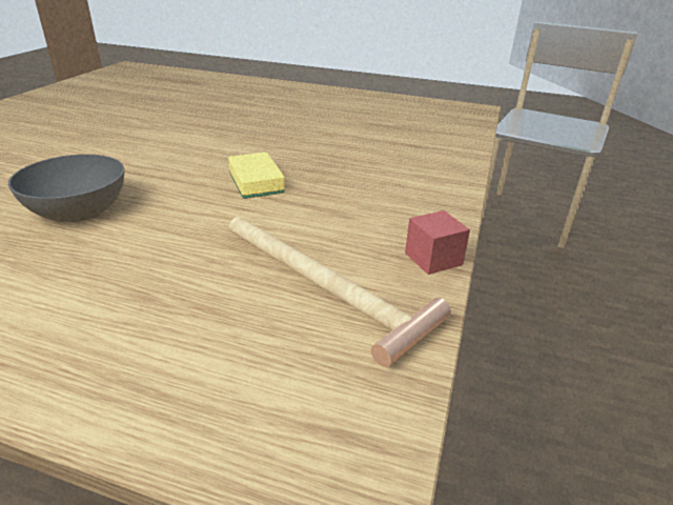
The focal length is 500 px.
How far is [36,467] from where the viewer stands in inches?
17.21

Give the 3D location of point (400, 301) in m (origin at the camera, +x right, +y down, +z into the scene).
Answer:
(0.077, 0.059, 0.610)

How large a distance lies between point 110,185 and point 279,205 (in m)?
0.248

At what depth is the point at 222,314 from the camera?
58.0 cm

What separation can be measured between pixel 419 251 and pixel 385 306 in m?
0.133

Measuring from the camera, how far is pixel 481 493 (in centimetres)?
126.0

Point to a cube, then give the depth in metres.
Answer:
[436,241], 0.631 metres

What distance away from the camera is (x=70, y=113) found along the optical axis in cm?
115.0

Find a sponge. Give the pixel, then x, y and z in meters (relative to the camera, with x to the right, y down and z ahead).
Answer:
(256, 175), at (-0.133, -0.127, 0.826)

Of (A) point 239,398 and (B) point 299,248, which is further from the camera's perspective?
(B) point 299,248

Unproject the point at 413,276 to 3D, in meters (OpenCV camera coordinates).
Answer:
(0.101, 0.031, 0.655)

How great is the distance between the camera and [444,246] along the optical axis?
642 mm

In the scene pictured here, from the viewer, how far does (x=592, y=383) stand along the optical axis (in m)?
1.581

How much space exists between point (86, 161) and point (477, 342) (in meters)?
1.355

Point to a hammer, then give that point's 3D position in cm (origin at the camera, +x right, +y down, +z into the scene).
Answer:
(353,296), at (2.0, 5.1, 58.1)

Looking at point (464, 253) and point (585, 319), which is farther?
point (585, 319)

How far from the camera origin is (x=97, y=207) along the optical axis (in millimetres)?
720

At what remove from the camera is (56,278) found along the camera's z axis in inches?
24.67

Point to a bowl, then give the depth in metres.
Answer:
(68, 182), 0.799 metres

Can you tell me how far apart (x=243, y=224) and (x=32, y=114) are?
0.758 metres
